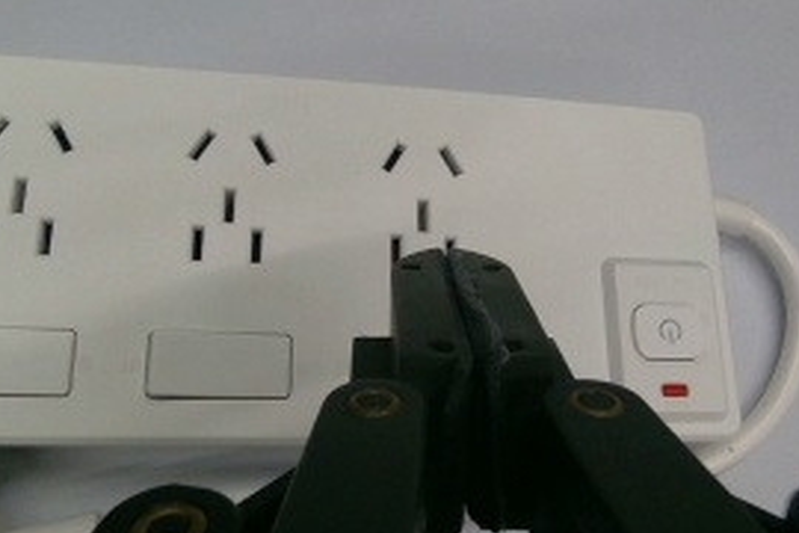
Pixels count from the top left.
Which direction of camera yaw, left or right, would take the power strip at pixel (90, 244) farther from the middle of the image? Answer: right
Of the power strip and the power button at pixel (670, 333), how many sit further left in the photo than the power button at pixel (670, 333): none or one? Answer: one
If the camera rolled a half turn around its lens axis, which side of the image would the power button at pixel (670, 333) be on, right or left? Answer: left
